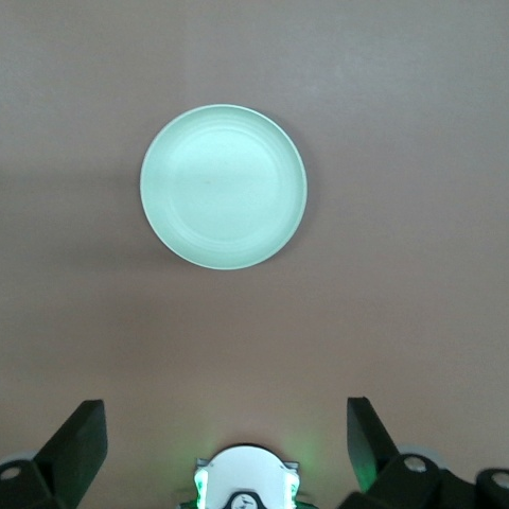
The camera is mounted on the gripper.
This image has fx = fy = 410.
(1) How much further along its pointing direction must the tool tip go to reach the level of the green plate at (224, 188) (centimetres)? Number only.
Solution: 42.5
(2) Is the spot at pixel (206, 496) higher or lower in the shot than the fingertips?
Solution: lower
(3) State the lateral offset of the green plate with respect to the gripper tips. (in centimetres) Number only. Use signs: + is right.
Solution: -2.6
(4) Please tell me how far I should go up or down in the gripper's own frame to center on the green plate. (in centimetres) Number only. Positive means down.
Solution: -10.6
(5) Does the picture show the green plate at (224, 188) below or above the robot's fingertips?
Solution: above
